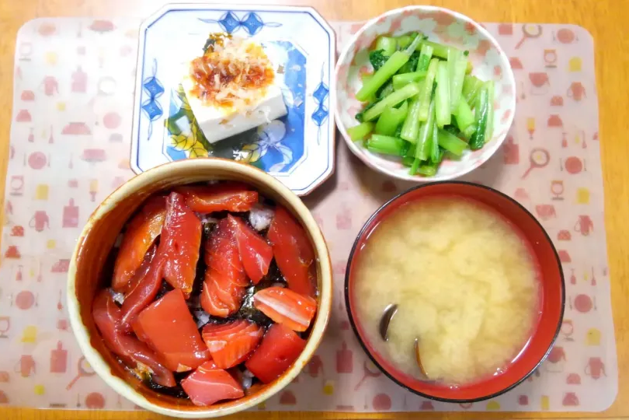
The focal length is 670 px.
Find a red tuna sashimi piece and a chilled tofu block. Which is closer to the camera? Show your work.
Red tuna sashimi piece: at (180, 243), depth ≈ 34.0 cm
Chilled tofu block: at (232, 117), depth ≈ 42.9 cm
Comparison: 34.0 < 42.9
Closer to the camera: red tuna sashimi piece
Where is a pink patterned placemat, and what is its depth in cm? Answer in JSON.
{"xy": [338, 372], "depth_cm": 43.1}
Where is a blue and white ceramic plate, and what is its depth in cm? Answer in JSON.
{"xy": [258, 145], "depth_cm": 44.5}
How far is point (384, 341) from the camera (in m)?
0.393
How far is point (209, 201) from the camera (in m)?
0.350
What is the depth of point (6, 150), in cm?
46.0
